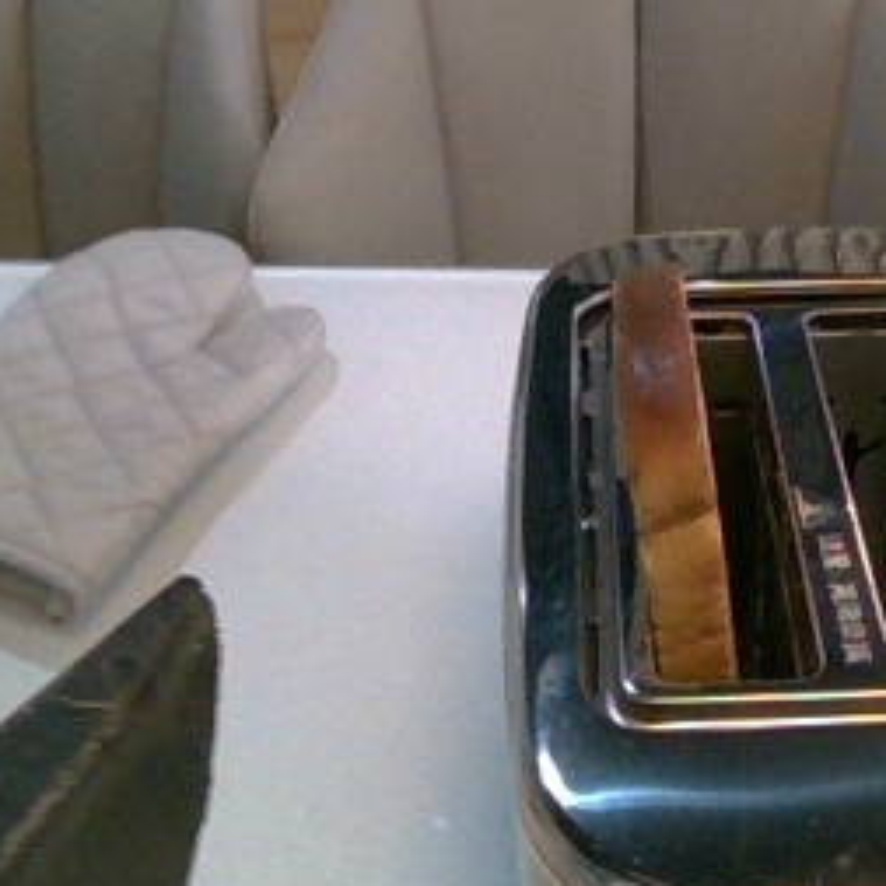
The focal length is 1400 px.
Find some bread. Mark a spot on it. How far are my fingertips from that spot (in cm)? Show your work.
Where the fingertips would meet: pixel (715, 637), depth: about 10.0 cm
Bread: pixel (656, 358), depth: about 33.7 cm
Forward = object depth - fingertip depth = 33.7 - 10.0 = 23.7 cm
Right of the fingertips: about 0.4 cm
Down from the fingertips: about -1.4 cm
Straight-line distance = sqrt(forward^2 + right^2 + down^2) = sqrt(23.7^2 + 0.4^2 + (-1.4)^2) = 23.7 cm
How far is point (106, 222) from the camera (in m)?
1.012
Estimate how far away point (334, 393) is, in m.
0.722
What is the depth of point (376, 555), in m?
0.617
